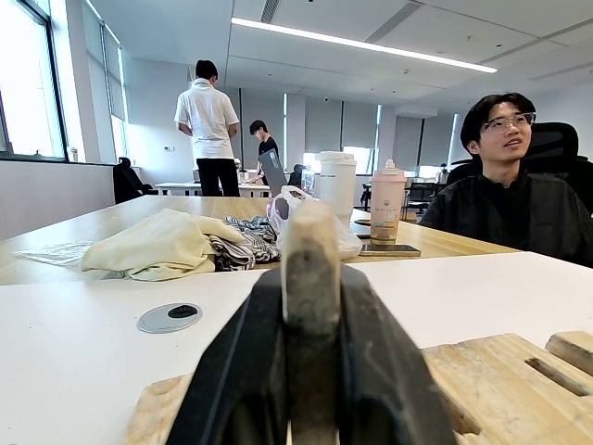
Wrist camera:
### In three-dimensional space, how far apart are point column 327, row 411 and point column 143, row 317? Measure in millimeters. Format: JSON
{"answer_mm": 238}

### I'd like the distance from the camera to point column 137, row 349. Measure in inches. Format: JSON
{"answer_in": 8.2}

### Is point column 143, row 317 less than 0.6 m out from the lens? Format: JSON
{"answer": true}

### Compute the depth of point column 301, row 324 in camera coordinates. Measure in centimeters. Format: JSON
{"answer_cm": 6.2}

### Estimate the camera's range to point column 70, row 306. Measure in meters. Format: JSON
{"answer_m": 0.262}

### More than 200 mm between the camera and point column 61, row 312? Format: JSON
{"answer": true}

